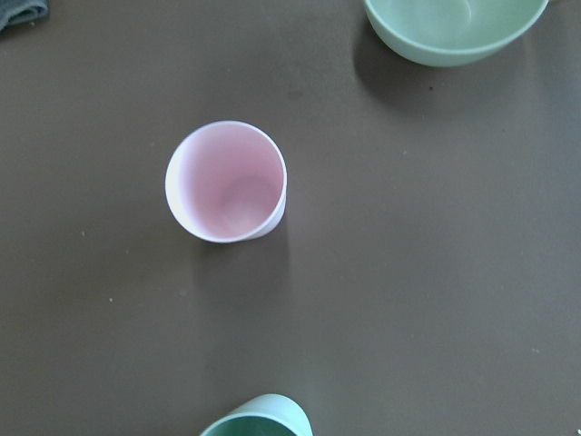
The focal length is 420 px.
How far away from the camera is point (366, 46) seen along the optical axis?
1.146 ft

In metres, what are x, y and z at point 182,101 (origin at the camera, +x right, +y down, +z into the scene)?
(-0.093, -0.098, 0.358)

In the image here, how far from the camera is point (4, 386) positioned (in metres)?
0.334

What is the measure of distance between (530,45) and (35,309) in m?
0.453

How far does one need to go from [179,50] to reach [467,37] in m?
0.239

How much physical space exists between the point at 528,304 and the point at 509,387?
0.199ft

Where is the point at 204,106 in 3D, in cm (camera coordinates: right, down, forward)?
(-7.4, -9.3, 35.5)

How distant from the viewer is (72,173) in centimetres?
35.7

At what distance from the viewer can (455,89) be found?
336 mm

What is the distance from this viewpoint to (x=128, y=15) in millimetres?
376

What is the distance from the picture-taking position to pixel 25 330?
339 millimetres

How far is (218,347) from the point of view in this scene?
32.3cm

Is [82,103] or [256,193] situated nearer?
[256,193]

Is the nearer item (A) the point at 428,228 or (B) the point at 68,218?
(A) the point at 428,228

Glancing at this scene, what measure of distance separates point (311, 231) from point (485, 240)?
13.1 cm

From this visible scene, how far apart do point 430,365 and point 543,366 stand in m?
0.079

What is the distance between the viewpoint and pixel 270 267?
32.8 cm

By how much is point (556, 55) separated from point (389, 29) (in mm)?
149

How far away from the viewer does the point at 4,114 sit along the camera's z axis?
0.372 m

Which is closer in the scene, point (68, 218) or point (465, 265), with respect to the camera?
point (465, 265)

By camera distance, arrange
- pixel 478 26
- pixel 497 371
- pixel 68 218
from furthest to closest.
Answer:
1. pixel 68 218
2. pixel 478 26
3. pixel 497 371

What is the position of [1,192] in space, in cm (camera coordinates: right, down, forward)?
(-25.0, -2.1, 36.1)

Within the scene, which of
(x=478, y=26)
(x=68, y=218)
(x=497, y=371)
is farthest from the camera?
(x=68, y=218)
